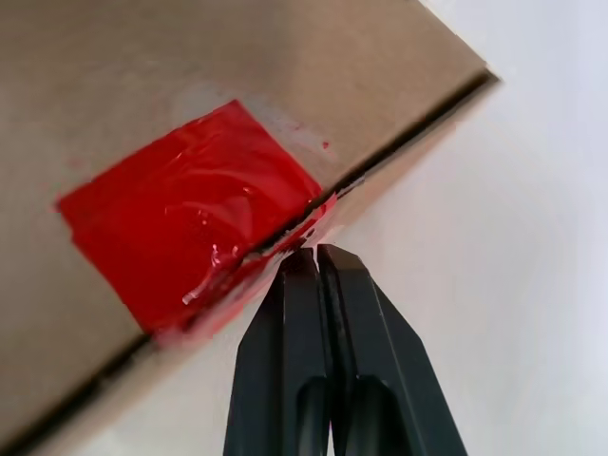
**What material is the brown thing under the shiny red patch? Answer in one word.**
Cardboard

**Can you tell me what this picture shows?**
A dark two-fingered gripper is held close to the edge of a brown cardboard box that has a piece of shiny red tape stuck across its seam, on a pale surface.

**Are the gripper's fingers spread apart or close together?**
The gripper's fingers are close together.

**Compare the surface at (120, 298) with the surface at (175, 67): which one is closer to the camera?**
the surface at (120, 298)

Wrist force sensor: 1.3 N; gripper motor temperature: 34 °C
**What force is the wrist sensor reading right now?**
The wrist force sensor reads 1.3 N.

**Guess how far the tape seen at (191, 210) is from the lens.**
about 6.7cm

